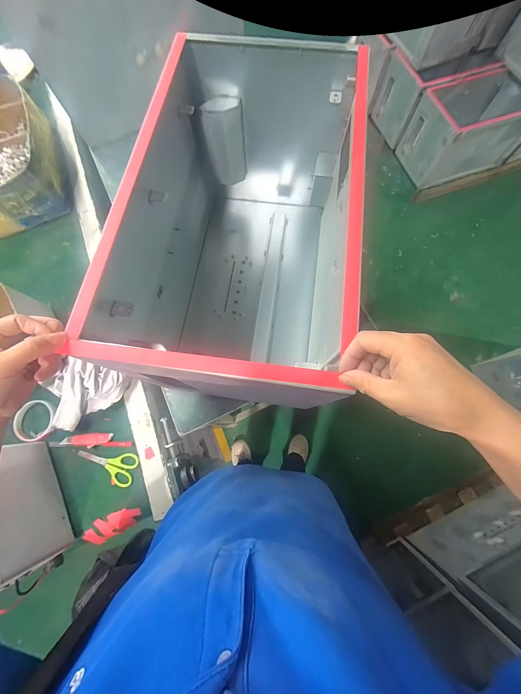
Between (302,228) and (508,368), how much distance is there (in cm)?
114.4

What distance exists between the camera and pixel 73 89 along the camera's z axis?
634 millimetres

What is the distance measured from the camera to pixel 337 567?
237 millimetres

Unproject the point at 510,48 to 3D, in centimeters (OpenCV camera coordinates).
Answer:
(119.8, -143.0, 122.4)

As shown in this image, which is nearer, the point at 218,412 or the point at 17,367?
the point at 17,367

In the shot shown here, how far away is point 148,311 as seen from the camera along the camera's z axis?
43.9 cm

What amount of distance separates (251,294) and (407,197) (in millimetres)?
1486

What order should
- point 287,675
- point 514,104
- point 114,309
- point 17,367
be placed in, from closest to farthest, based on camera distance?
point 287,675
point 17,367
point 114,309
point 514,104

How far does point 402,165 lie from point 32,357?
195.9 cm

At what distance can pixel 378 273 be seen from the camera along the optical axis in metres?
1.480

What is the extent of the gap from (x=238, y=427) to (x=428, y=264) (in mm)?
1392

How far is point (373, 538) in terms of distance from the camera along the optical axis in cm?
107.3

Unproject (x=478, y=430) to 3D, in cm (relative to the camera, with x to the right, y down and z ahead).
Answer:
(14.0, 5.4, 16.4)

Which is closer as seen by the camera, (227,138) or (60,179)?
(227,138)

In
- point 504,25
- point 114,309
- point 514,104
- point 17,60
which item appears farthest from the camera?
point 514,104

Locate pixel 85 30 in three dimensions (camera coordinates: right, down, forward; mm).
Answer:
(-381, -689, 557)

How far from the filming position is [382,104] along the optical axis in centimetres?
151.1

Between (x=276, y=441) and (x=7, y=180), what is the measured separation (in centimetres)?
124.5

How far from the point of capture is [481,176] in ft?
4.890

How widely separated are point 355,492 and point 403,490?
197 millimetres

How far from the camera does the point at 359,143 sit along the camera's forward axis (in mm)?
331

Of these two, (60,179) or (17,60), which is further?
(17,60)

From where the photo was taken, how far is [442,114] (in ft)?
3.958
